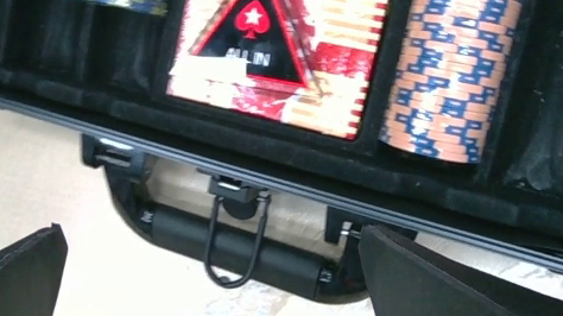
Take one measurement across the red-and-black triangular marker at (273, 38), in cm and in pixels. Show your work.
Real size ≈ 4.3 cm
Endpoints: (226, 5), (303, 59)
Size in the image = √((303 - 226)² + (59 - 5)²) = 94 px
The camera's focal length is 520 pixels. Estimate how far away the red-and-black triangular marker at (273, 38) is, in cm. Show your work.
Distance from the camera = focal length × real size / size in the image = 520 × 4.3 / 94 = 23.8 cm
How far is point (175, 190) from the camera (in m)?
0.283
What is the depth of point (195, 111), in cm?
25.0
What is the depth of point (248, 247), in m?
0.249
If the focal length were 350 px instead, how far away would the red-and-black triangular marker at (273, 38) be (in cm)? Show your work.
Distance from the camera = focal length × real size / size in the image = 350 × 4.3 / 94 = 16.0 cm
